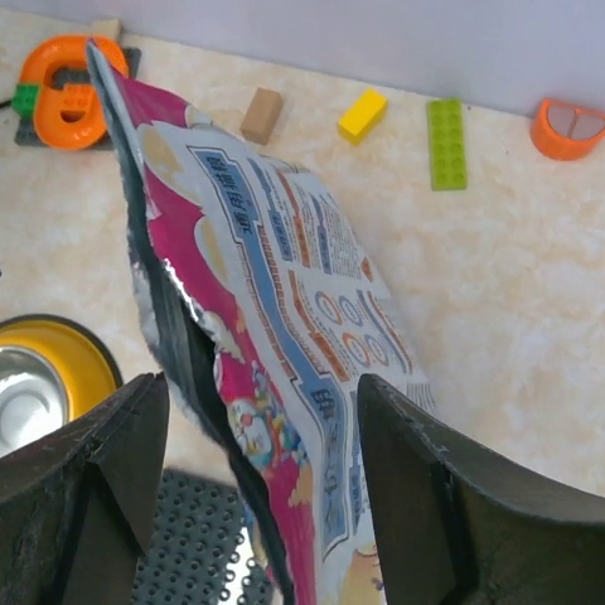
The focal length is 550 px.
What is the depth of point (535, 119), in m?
0.531
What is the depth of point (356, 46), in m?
0.535
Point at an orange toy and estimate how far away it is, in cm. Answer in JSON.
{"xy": [571, 126], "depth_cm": 50.2}
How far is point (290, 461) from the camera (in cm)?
21.8
